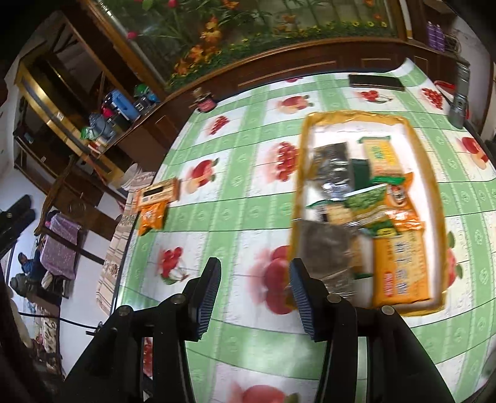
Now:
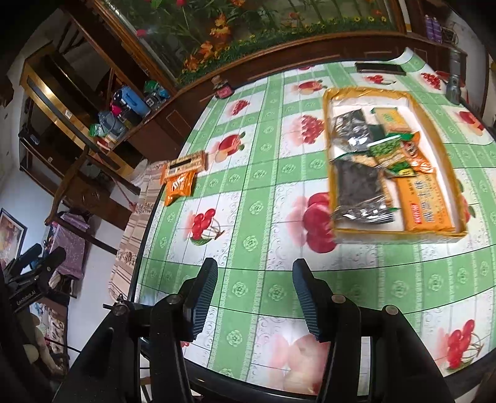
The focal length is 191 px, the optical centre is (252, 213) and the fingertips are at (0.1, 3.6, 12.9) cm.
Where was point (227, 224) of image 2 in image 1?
[192, 267]
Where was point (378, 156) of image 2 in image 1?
[356, 210]
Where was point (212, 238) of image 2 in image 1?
[178, 280]
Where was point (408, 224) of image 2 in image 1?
[376, 296]
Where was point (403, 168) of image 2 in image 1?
[384, 227]
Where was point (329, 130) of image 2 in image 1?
[304, 167]
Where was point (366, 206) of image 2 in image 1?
[326, 282]
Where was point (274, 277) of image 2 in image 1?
[231, 330]
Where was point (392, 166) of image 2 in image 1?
[371, 225]
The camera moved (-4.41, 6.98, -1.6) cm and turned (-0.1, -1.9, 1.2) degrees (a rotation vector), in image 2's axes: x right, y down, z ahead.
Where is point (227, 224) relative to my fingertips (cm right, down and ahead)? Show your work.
Same point in image 1: (192, 267)
Lens distortion: too large to triangulate
Estimated depth ≈ 30.1 cm
Right of the camera = (x - centre x) * depth / focal length = (227 - 252) * 30.1 / 191 = -3.9 cm
Down from the camera = (y - centre y) * depth / focal length = (224 - 213) * 30.1 / 191 = 1.7 cm
From the fingertips = (right, down, depth) - fingertips = (-3.9, 1.7, 30.1) - (0.1, 3.6, 12.9) = (-4.0, -1.9, 17.2) cm
Would the fingertips close on that exact spot? no
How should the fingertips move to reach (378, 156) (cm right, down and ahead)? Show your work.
Same point in image 1: (356, 210)
Lens distortion: too large to triangulate
Estimated depth ≈ 20.4 cm
Right of the camera ≈ 16.6 cm
Down from the camera ≈ -7.6 cm
From the fingertips = (right, down, depth) - fingertips = (16.6, -7.6, 20.4) - (0.1, 3.6, 12.9) = (16.5, -11.2, 7.5) cm
Would the fingertips close on that exact spot? no
